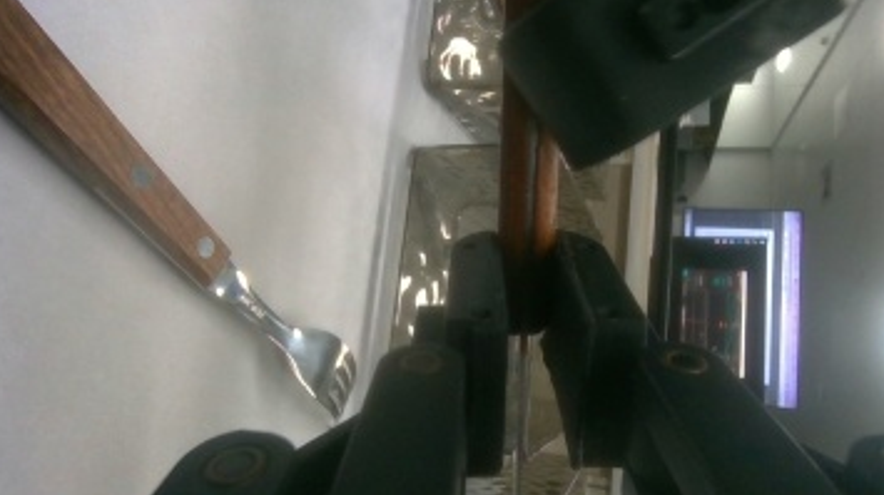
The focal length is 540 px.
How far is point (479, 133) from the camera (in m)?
0.366
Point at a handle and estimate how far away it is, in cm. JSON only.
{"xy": [3, 53], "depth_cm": 10.4}
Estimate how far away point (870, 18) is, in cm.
317.3
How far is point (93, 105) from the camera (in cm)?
12.0
